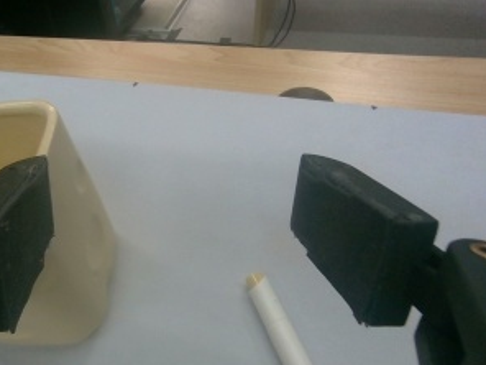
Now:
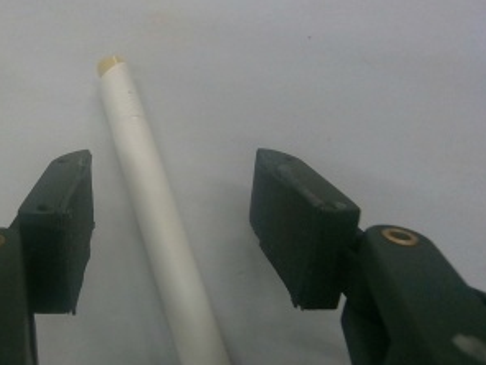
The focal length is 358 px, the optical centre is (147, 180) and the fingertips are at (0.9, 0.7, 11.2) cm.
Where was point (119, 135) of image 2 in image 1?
[274, 335]
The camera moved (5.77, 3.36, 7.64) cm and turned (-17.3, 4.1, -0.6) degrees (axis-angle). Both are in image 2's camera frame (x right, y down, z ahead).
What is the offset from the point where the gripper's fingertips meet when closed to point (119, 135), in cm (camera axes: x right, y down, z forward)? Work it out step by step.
Match in image 1: (274, 335)
Lens distortion: small
Corrected for the turn = (274, 335) rotated by (17.3, -4.1, 0.6) degrees = (236, 217)
Disparity in x = 236 - 119 = 117 px
Pixels from centre = 236 - 147 = 89 px
Depth = (focal length × move right - pixels from centre × move ahead) / disparity = (358 × 5.77 - 89 × 7.64) / 117 = (2065.66 - 679.96) / 117 = 1385.7 / 117 = 11.8 cm
Right of the camera = (x - centre x) × depth / focal length = (119 - 147) × 11.8 / 358 = -0.9 cm
Down from the camera = (y - centre y) × depth / focal length = (135 - 180) × 11.8 / 358 = -1.5 cm
From the fingertips = (right, down, depth) - fingertips = (-0.9, -1.5, 11.8) - (0.9, 0.7, 11.2) = (-1.8, -2.2, 0.6) cm
Between the fingers? no
